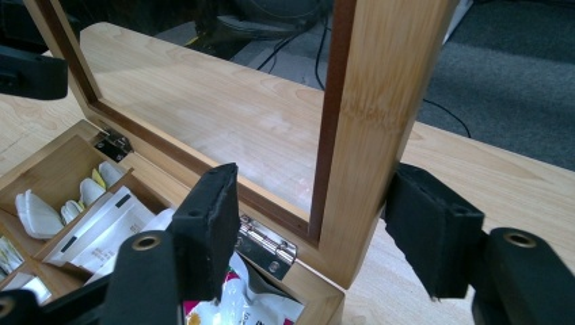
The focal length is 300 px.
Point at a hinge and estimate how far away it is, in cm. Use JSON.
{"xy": [114, 145], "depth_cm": 20.6}
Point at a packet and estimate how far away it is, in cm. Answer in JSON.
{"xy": [248, 308], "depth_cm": 14.3}
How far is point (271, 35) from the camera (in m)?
1.55
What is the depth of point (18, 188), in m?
0.20
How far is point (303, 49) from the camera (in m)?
1.50
